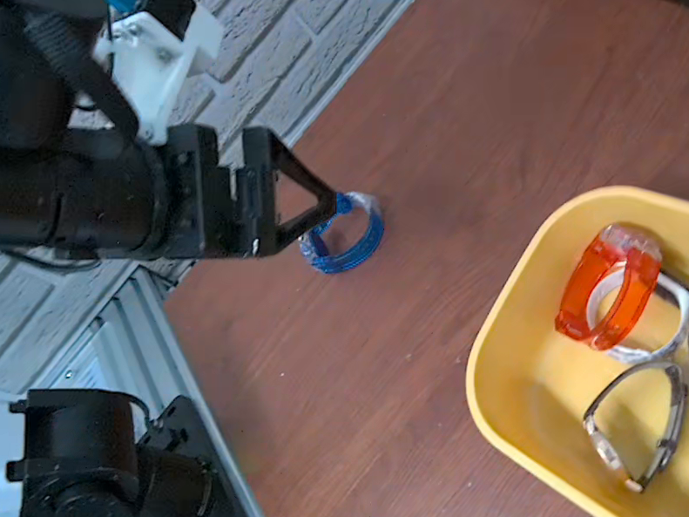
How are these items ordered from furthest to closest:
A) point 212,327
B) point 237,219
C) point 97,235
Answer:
point 212,327 > point 237,219 > point 97,235

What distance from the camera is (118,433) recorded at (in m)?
0.468

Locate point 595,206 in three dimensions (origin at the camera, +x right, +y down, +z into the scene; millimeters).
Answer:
(155, -31, 343)

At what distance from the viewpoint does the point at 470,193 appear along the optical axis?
19.13 inches

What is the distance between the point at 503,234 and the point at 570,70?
14.7 centimetres

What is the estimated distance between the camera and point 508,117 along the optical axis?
497mm

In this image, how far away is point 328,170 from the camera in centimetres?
62.0

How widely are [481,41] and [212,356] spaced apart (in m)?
0.378

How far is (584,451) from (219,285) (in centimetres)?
42.0

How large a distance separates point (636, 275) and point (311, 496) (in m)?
0.288

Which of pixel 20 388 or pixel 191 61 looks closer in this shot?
pixel 191 61

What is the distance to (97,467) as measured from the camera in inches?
17.50

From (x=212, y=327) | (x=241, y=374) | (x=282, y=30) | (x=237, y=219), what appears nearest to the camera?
(x=237, y=219)

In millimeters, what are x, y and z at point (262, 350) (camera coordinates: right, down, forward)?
(-68, 80, 561)

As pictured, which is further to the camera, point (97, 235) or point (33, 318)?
point (33, 318)

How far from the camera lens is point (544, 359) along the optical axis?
14.68 inches

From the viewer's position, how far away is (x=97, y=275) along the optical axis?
75.1 cm

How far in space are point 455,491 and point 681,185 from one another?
250 millimetres

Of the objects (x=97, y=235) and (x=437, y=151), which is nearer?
(x=97, y=235)

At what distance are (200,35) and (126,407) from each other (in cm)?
25.8

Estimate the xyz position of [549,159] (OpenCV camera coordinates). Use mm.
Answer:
(163, -74, 451)

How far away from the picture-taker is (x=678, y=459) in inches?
11.51

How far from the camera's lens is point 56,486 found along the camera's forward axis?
1.450ft
